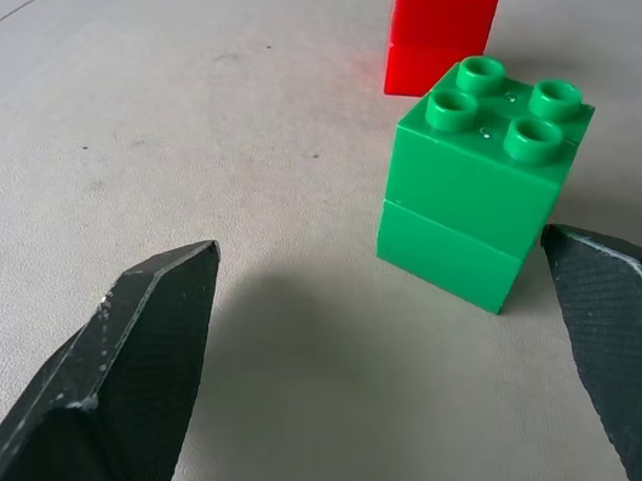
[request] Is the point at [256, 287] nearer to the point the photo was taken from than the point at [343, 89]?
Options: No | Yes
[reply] Yes
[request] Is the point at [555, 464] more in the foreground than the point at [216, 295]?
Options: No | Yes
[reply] Yes
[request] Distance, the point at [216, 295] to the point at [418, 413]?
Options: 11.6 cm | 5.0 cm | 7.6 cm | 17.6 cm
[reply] 5.0 cm
